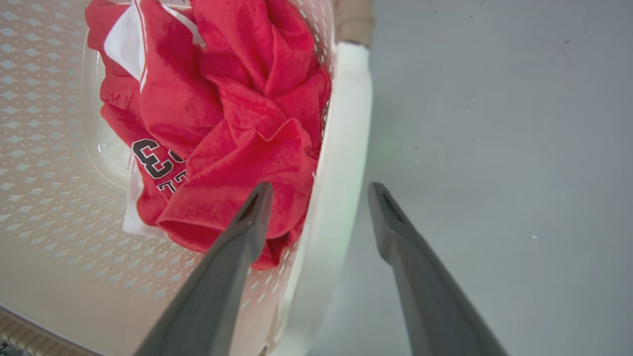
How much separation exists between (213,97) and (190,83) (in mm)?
17

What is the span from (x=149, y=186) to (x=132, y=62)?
9.4 centimetres

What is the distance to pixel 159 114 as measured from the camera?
0.580 feet

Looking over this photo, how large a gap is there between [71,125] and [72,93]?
3.8 cm

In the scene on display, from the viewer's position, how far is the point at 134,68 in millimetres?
171

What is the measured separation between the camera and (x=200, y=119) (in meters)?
0.176

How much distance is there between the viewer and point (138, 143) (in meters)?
0.191

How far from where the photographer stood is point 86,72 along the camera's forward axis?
0.281m

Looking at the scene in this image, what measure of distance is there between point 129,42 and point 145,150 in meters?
0.078

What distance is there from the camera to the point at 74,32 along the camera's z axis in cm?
25.7

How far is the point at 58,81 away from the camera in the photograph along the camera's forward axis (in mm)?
260

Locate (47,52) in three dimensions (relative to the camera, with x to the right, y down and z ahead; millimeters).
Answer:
(-282, -128, 243)

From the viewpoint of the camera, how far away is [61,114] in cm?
26.8

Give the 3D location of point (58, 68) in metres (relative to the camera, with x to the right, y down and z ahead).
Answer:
(-0.283, -0.116, 0.257)

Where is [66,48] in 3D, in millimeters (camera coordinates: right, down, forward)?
(-274, -138, 257)

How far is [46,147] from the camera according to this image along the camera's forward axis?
253mm
